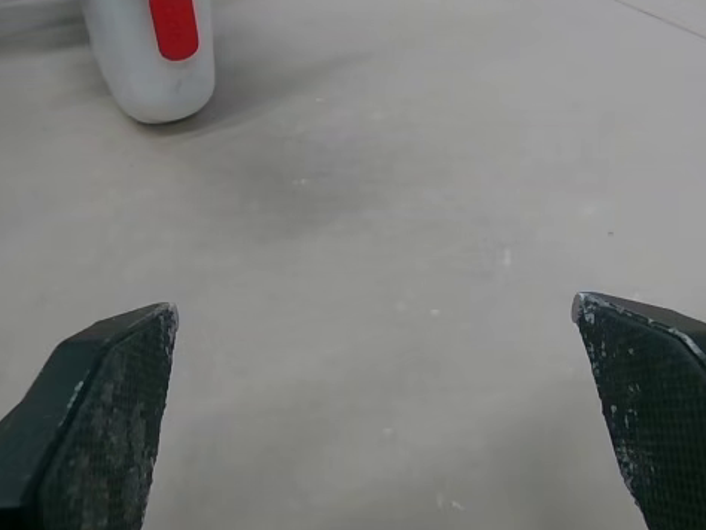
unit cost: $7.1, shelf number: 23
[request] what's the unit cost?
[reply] it's $7.1
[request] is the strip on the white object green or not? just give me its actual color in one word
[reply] red
[request] Can you tell how far the spot at (221, 158) is from the camera? No need to be exact.
[reply] About 22 cm
[request] Check if the spot at (295, 219) is closer to camera than the spot at (367, 468). (yes/no)
[reply] No
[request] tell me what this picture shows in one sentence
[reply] an open pair of dark, worn gripper fingers over a plain grey surface, with part of a white object with a red strip near the top left.
